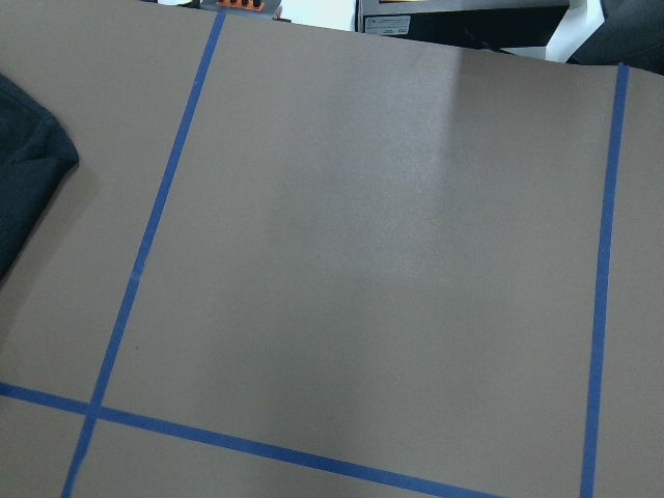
### Of the spot at (618, 328) and the spot at (54, 104), which is a longer way from the camera?
The spot at (54, 104) is the farther one.

### Give me the range from the camera to the spot at (259, 466).
Looks like 38.5 cm.

### In this picture, how far from the camera is the spot at (146, 361)?
I'd say 41.0 cm.

### What's the depth of the spot at (534, 470) in this frame?
That's 37.6 cm.

